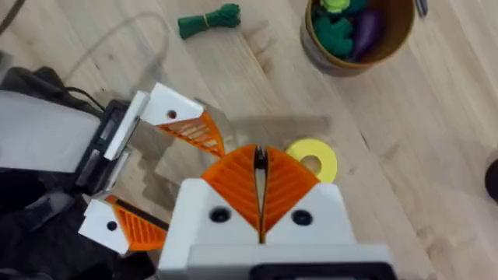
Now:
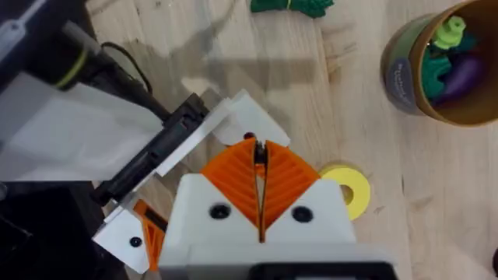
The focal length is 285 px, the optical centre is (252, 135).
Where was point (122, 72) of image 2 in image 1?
[70, 97]
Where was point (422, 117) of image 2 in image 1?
[357, 76]
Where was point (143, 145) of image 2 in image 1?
[89, 139]
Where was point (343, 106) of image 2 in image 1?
[284, 89]
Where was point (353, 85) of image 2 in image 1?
[286, 69]
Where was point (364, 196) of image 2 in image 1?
[332, 162]
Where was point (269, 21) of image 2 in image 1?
[199, 41]
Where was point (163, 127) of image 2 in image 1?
[100, 122]
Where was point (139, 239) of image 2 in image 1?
[115, 223]
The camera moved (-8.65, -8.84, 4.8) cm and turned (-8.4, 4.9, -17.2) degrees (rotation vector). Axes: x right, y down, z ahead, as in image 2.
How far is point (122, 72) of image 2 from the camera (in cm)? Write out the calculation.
In image 1: (70, 97)
Lens distortion: small
With the camera's turn undone = (70, 97) rotated by (8.4, -4.9, 17.2) degrees = (53, -13)
Disparity in y = -13 − 72 = -85 px
Pixels from centre = -13 − 135 = -148 px
Depth = (focal length × move down − pixels from centre × move ahead) ÷ disparity = (285 × (-8.84) − (-148) × 4.8) ÷ (-85) = (-2519.4 − (-710.4)) ÷ (-85) = -1809 ÷ (-85) = 21.3 cm
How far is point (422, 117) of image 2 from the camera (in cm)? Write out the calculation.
In image 1: (357, 76)
Lens distortion: small
With the camera's turn undone = (357, 76) rotated by (8.4, -4.9, 17.2) degrees = (352, 65)
Disparity in x = 352 − 422 = -70 px
Pixels from centre = 352 − 252 = 100 px
Depth = (focal length × move right − pixels from centre × move ahead) ÷ disparity = (285 × (-8.65) − 100 × 4.8) ÷ (-70) = (-2465.25 − 480) ÷ (-70) = -2945.25 ÷ (-70) = 42.1 cm
